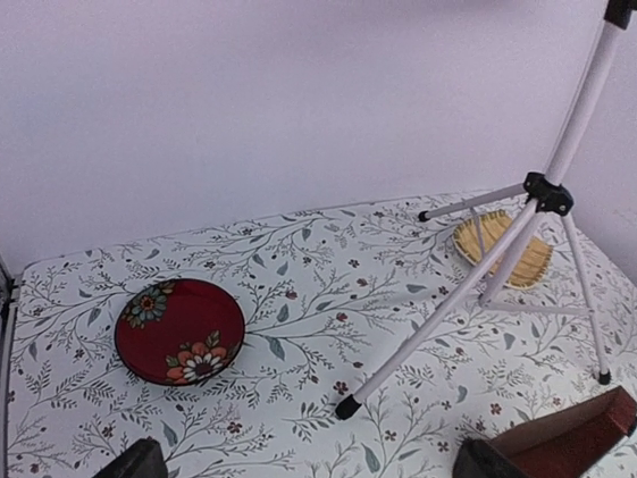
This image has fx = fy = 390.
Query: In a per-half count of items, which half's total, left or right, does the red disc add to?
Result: Left.
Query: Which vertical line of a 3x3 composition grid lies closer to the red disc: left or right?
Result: Left.
